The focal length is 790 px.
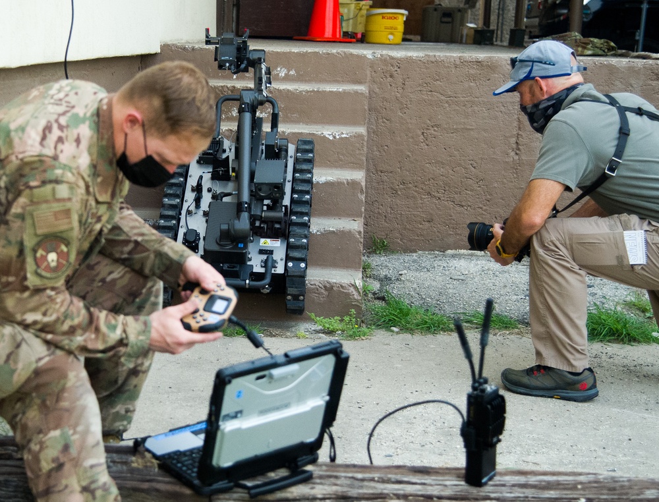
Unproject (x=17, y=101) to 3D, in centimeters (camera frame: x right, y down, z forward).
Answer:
(-83, -40, 209)

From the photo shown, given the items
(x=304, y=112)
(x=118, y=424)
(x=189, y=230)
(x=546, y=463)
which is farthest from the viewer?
(x=304, y=112)

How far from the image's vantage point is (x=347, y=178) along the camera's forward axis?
16.2 ft

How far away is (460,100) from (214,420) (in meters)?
4.10

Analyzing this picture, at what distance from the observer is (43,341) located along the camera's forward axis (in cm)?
207

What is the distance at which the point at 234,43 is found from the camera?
14.4ft

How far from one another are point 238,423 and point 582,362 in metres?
2.09

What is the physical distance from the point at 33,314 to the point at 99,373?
1.81 ft

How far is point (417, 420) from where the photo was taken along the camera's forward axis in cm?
345

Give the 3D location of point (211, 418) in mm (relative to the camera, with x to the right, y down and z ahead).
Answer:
(-312, 441, 2084)

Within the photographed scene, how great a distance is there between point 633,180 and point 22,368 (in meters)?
2.79

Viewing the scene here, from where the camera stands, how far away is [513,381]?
3762 mm

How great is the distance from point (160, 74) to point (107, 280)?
0.80m

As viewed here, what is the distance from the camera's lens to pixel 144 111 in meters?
2.03

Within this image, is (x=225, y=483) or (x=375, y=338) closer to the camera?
(x=225, y=483)

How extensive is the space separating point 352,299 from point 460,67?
82.7 inches

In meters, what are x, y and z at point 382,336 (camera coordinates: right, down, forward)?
(0.30, 0.48, 4.45)

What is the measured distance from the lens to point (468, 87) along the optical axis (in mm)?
5652

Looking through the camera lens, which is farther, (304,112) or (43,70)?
(304,112)

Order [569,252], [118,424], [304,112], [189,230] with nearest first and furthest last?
[118,424] < [569,252] < [189,230] < [304,112]

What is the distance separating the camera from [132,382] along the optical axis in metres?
2.56

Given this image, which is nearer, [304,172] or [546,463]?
[546,463]

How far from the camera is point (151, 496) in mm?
2312
